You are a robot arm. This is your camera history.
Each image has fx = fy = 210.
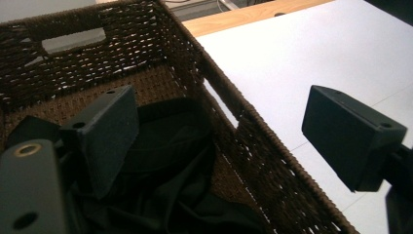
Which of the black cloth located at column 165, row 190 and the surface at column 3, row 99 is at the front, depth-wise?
the black cloth located at column 165, row 190
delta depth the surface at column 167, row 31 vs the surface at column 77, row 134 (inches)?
9.8 inches
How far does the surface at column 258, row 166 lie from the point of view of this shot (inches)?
8.2 inches
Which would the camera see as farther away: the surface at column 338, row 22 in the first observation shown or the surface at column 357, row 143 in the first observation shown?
the surface at column 338, row 22 in the first observation shown
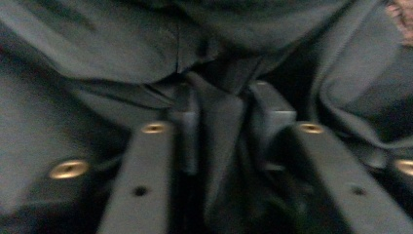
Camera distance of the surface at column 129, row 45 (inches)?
3.4 inches
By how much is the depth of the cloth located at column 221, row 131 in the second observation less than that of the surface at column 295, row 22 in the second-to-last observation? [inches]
16.6 inches
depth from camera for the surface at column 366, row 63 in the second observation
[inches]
3.7 inches
